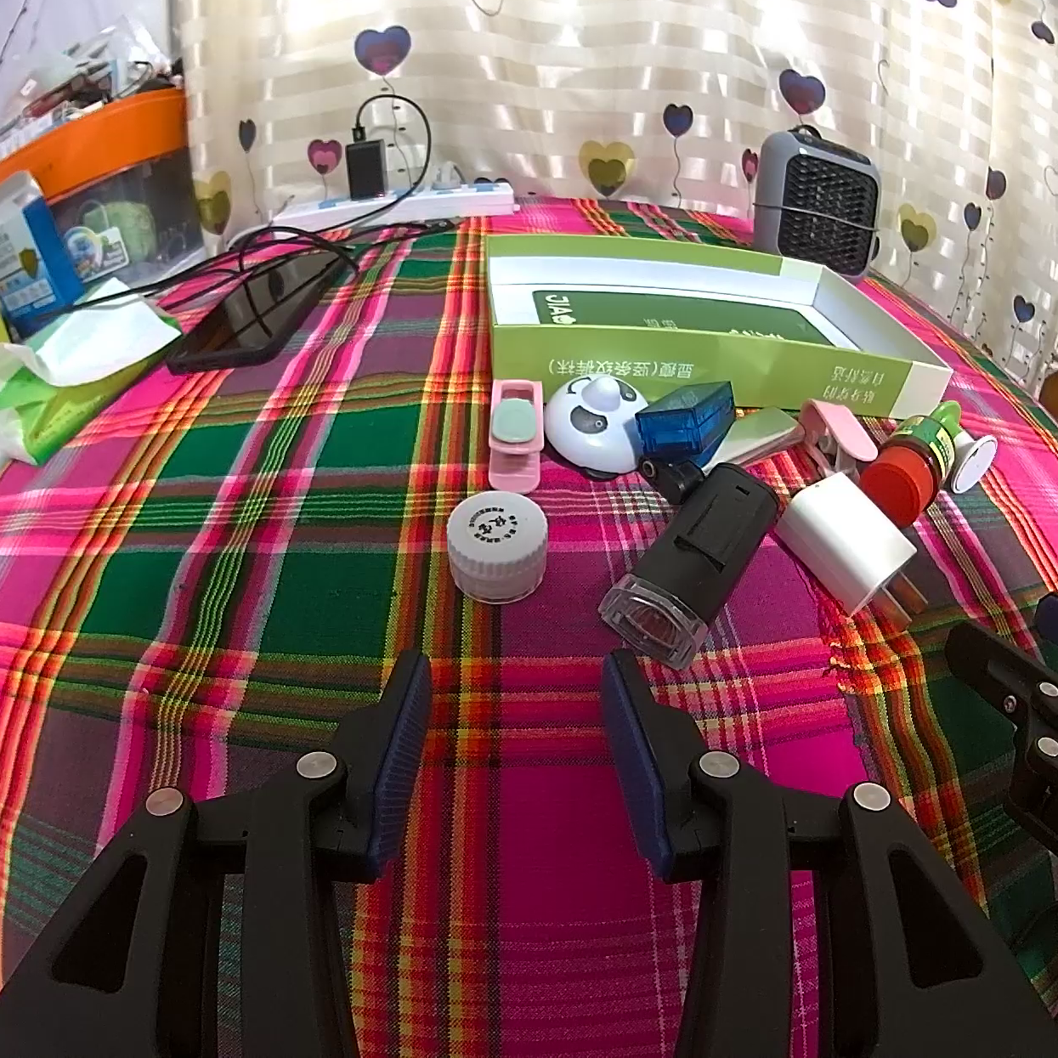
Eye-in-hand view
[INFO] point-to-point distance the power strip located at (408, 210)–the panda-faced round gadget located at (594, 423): 0.421 m
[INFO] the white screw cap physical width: 0.026 m
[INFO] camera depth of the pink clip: 0.160 m
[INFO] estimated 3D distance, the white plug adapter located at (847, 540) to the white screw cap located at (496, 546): 0.103 m
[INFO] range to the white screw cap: 0.133 m
